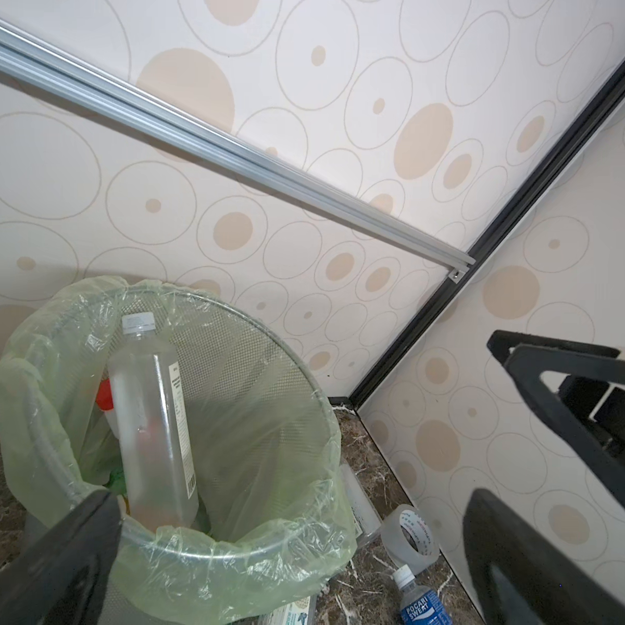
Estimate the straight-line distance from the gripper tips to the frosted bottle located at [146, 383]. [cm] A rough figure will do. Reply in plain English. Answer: The gap from the gripper tips to the frosted bottle located at [146, 383] is around 27 cm.
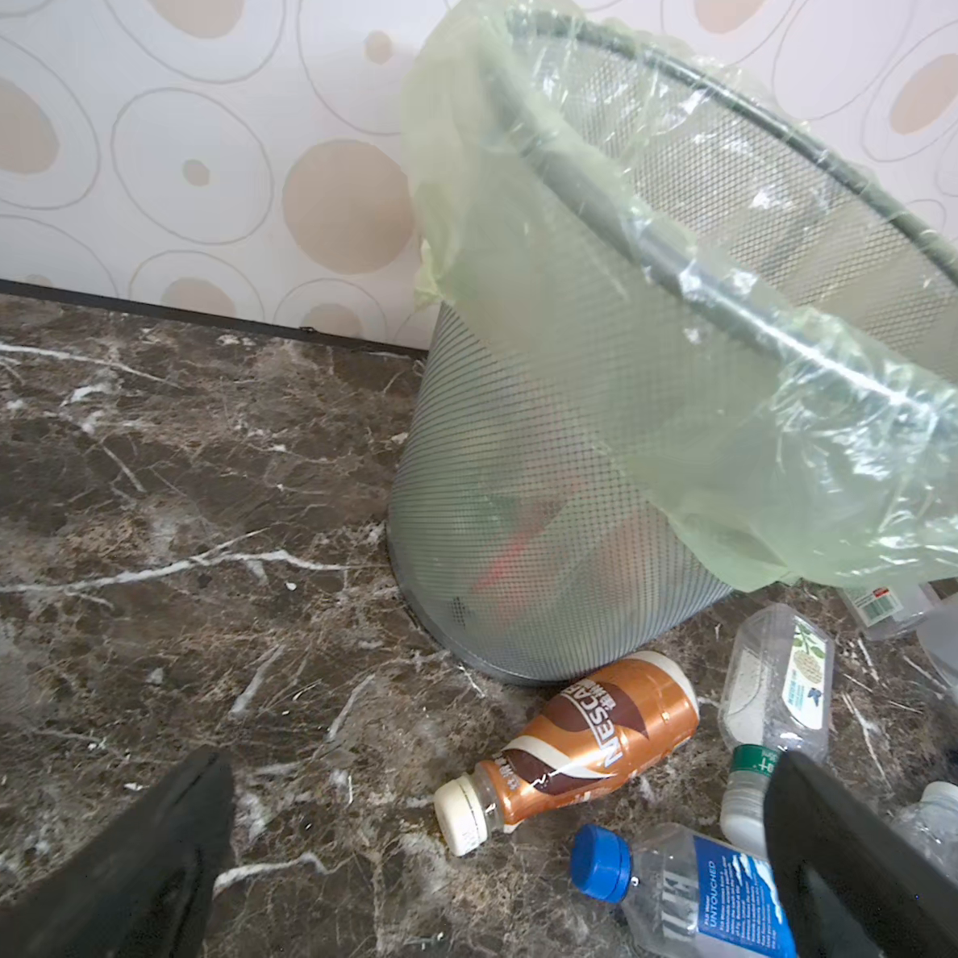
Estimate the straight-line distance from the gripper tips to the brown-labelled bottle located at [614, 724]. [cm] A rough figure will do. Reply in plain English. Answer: The gap from the gripper tips to the brown-labelled bottle located at [614, 724] is around 24 cm.
